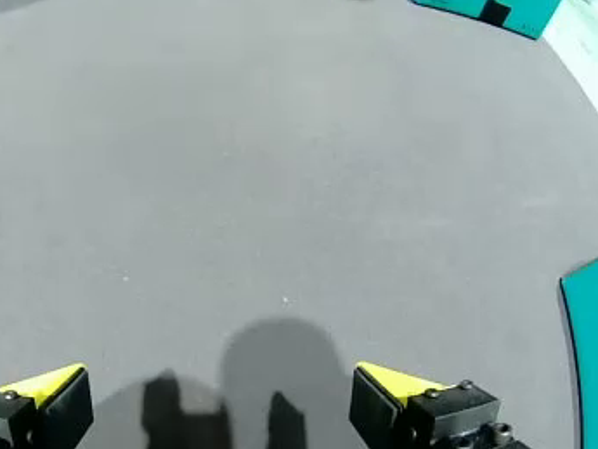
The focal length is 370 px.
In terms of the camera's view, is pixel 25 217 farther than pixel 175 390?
Yes

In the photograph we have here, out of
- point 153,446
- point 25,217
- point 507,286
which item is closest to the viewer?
point 153,446

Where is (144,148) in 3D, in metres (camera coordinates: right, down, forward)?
(-0.111, -0.058, 0.250)

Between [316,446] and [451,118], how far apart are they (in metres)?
0.30

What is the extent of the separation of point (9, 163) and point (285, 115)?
0.748ft

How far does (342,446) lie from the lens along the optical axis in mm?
189

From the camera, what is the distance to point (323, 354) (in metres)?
0.21

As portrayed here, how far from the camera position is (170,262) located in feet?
0.71

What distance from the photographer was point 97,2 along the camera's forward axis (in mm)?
332

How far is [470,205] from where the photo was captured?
28.7 cm

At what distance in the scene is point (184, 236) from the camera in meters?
0.23

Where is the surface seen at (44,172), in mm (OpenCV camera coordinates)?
(-187, -42, 225)

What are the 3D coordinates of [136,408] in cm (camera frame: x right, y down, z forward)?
(-8.8, 10.5, 17.4)

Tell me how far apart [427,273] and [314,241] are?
0.09 m

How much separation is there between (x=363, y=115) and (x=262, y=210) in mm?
132

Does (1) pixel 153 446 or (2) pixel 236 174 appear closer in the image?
(1) pixel 153 446

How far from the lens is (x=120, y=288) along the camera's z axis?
7.96 inches

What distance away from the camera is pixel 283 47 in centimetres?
32.9

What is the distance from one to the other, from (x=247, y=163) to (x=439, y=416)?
0.721 ft

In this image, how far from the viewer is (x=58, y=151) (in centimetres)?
23.5

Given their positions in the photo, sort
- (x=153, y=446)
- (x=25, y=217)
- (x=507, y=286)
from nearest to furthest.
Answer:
(x=153, y=446) → (x=25, y=217) → (x=507, y=286)

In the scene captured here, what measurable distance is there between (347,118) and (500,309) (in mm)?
196

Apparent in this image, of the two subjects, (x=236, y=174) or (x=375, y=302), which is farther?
(x=236, y=174)
